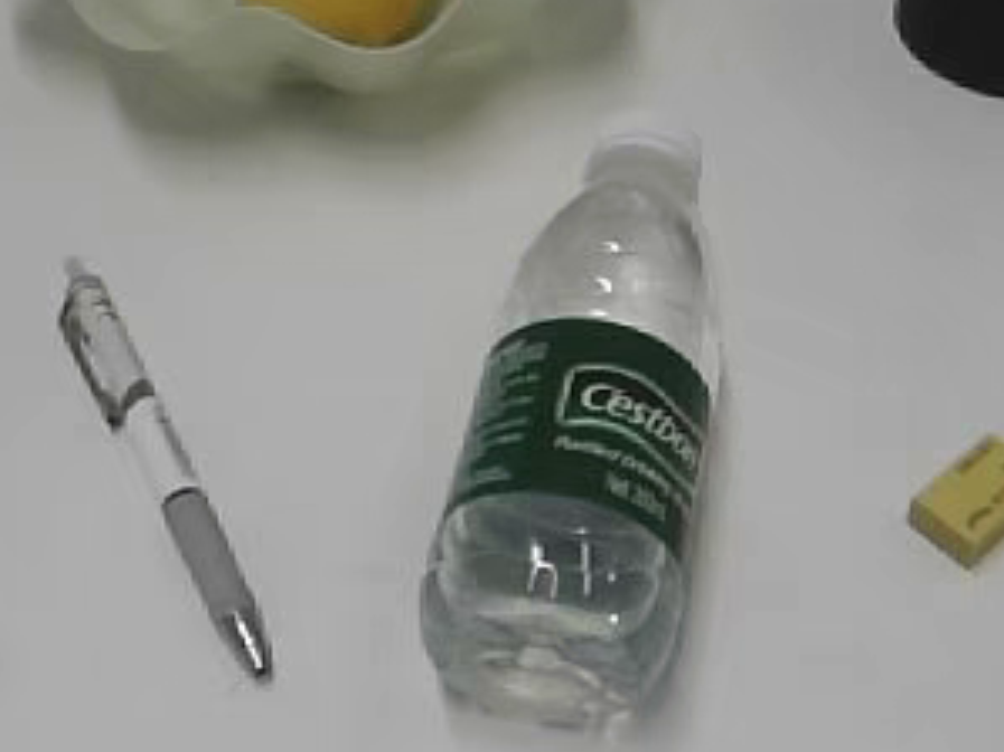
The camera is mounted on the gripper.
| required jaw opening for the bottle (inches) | 2.1 |
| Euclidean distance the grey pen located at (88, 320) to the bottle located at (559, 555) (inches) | 6.9 |
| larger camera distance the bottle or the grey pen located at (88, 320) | grey pen |
